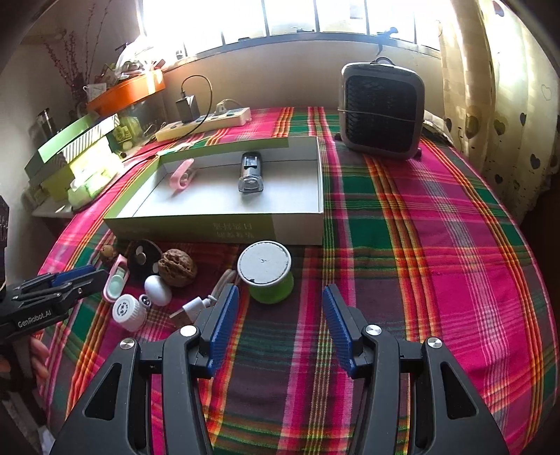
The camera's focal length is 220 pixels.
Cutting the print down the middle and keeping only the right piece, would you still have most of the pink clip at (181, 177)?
no

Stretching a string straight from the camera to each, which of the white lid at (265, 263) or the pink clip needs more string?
the pink clip

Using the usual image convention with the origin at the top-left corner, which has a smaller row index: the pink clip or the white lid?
the pink clip

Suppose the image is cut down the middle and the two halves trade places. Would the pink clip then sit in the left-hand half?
no

